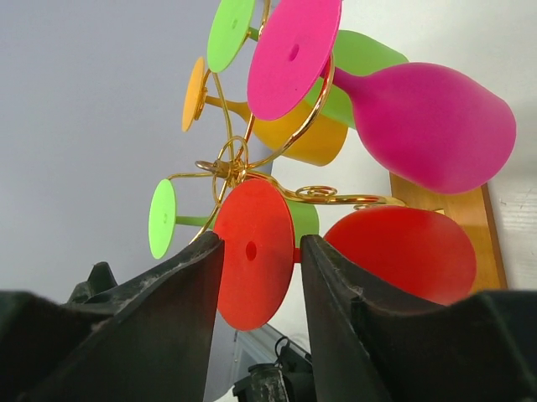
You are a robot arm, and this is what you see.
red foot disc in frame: 1
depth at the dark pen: No dark pen visible
